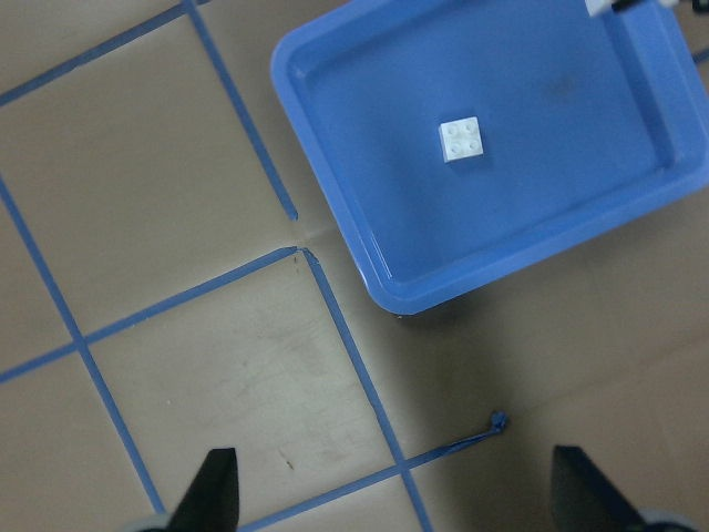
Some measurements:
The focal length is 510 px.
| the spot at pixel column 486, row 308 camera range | 0.49 metres |
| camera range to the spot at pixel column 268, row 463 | 0.51 metres |
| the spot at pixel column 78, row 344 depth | 0.51 metres |
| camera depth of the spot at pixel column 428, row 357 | 0.50 metres |
